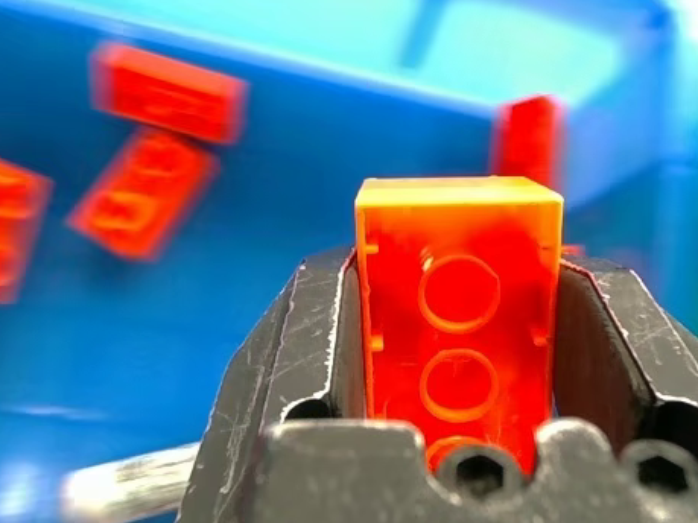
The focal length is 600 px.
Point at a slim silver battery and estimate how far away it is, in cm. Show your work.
Position in the image: (119, 491)
Opposite edges: (125, 460), (139, 519)
Size in pixels = √((139 − 125)² + (519 − 460)²) = 61 px
Actual size ≈ 1.4 cm
Distance from the camera = focal length × actual size ÷ size in pixels = 600 × 1.4 ÷ 61 = 13.8 cm
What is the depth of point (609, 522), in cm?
4.9
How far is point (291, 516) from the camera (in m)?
0.051
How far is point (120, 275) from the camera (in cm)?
17.1
